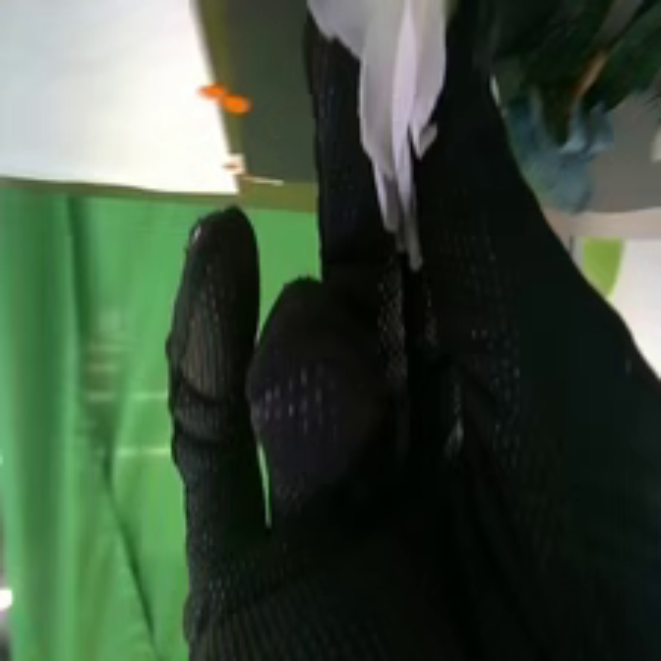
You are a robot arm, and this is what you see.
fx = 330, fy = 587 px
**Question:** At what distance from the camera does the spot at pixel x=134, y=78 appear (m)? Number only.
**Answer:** 0.185

